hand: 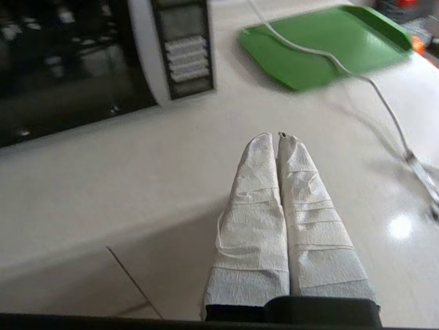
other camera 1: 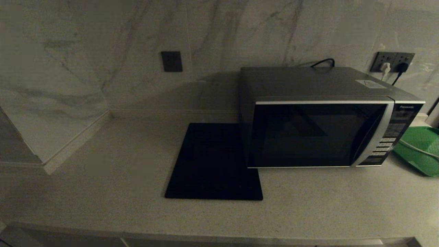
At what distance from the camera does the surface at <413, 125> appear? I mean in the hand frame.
About 59.3cm
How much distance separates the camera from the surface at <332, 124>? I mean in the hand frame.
About 60.6cm
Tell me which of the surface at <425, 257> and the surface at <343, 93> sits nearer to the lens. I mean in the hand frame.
The surface at <425, 257>
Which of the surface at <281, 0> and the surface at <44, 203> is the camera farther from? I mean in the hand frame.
The surface at <281, 0>
